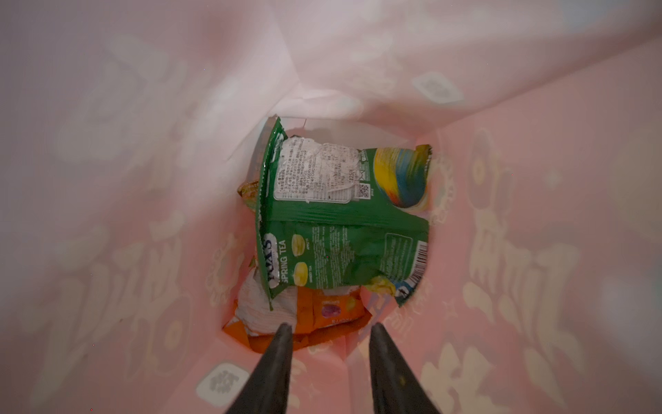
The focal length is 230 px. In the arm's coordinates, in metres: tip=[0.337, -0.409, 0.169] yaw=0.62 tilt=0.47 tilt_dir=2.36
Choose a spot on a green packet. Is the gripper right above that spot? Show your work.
Green packet: pixel (341, 230)
Going straight down, the gripper lands at: (337, 270)
Error right in the image ≈ 0.004 m
Error up in the image ≈ 0.030 m
Image right, in the arm's axes = (cos(yaw), sin(yaw)) = (cos(0.62), sin(0.62)) = (0.814, 0.581)
Image up, in the arm's axes = (-sin(yaw), cos(yaw)) = (-0.581, 0.814)
Move = error right × image right + error up × image up = 0.004 × (0.814, 0.581) + 0.030 × (-0.581, 0.814) = (-0.014, 0.027) m
Target = tip + move = (0.337, -0.409) + (-0.014, 0.027) = (0.323, -0.382) m
Distance to move = √((-0.014)² + 0.027²) = 0.030 m
Lined up (within 0.02 m)? 0.030 ≥ 0.02, so no
